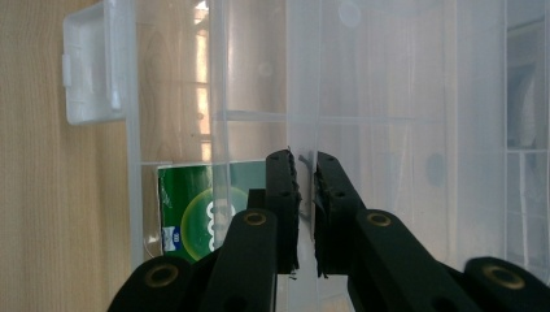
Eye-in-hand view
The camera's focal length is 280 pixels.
> What's the range from the camera to the surface at 108,146?
About 9 inches.
> What's the range from the camera to the surface at 151,272?
About 2 inches.
> What's the range from the camera to the surface at 148,87?
About 10 inches.
